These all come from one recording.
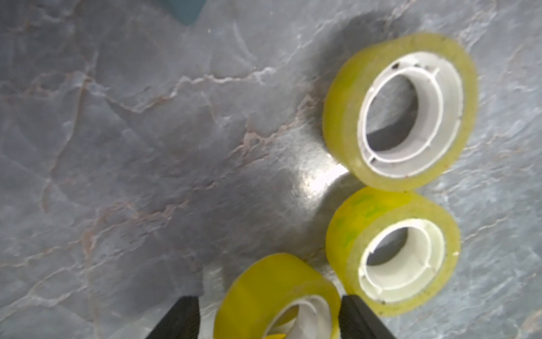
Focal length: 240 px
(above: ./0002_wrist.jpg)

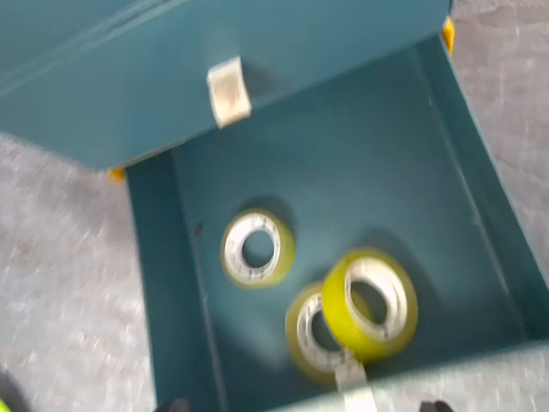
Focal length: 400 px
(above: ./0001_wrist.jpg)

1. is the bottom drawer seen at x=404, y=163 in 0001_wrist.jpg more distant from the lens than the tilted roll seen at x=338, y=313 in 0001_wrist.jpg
Yes
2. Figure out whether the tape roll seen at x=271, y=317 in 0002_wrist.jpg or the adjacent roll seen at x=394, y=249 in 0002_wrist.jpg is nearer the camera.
The tape roll
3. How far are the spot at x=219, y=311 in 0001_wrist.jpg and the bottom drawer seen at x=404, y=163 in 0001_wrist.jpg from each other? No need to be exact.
0.14 metres
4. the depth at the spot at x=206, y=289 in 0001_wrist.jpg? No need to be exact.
0.27 metres
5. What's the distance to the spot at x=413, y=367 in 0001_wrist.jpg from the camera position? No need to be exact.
0.22 metres
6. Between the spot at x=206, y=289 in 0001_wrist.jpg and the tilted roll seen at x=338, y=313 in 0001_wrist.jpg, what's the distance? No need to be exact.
0.10 metres
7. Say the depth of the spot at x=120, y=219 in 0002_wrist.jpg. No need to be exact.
0.09 metres
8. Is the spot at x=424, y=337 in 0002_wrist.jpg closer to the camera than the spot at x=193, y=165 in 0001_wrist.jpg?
Yes
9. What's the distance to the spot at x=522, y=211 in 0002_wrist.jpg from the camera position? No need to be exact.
0.12 metres
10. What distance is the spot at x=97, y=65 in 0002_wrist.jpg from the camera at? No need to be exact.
0.07 metres
